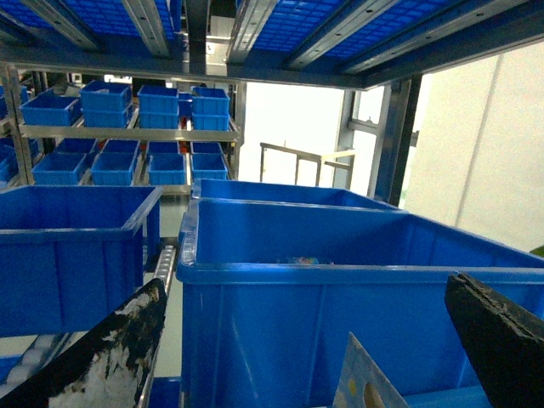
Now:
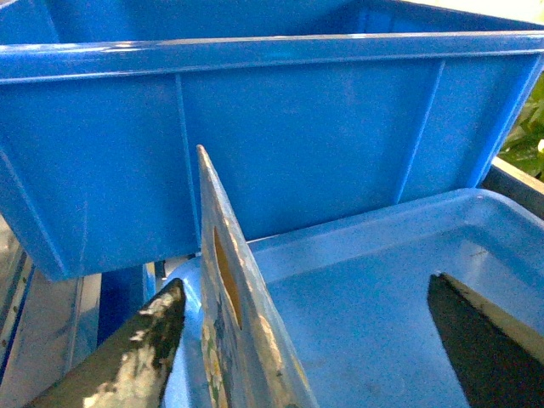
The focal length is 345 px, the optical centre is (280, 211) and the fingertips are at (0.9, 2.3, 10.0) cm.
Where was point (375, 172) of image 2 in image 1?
[439, 359]
